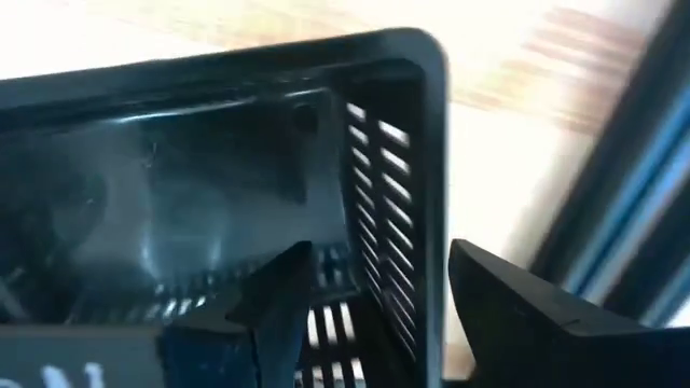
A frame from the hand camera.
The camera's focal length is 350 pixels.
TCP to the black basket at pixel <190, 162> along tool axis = 2.9 centimeters
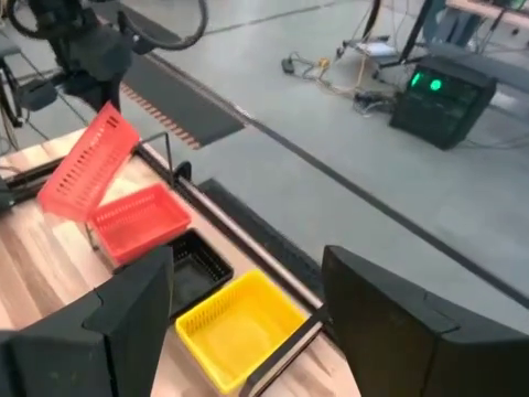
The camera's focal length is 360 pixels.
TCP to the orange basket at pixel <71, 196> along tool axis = 31.8 centimeters
